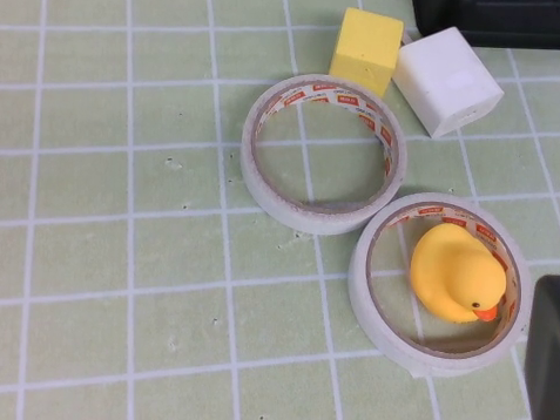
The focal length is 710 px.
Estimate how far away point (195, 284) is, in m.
0.374
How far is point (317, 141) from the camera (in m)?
0.427
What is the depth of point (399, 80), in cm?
44.0
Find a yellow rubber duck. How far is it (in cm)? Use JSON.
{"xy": [459, 282], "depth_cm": 35.6}
